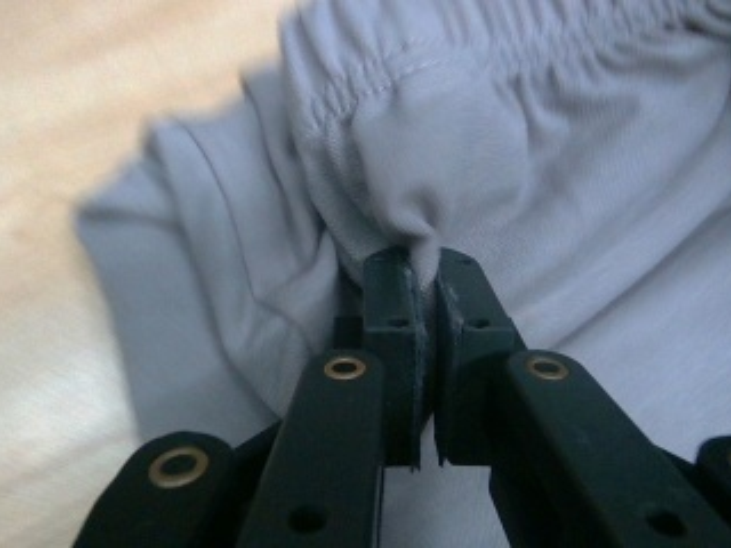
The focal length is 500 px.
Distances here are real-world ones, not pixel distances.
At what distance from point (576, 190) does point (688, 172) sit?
3.5 centimetres

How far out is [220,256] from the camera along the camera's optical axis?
99mm

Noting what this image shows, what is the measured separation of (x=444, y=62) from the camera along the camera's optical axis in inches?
4.46

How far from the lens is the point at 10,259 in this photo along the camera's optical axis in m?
0.13

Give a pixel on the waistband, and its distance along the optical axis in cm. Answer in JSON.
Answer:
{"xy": [474, 37], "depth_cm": 12.1}

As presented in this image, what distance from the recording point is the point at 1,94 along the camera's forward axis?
0.480 feet

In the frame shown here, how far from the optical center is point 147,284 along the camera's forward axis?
0.10 metres

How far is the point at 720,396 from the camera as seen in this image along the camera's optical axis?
0.11 m

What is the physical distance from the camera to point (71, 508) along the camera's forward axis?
10.7 cm

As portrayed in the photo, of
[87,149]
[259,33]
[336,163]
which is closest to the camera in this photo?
[336,163]

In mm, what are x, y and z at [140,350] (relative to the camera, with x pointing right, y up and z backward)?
(-46, -16, -101)

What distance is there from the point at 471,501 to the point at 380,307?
43 millimetres

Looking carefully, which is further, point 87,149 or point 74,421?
point 87,149

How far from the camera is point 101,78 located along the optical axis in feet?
0.50

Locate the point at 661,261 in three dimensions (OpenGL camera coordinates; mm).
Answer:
(74, 3, -123)

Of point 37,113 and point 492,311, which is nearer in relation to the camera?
point 492,311

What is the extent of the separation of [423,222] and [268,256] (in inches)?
1.28

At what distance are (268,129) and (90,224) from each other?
5.1cm
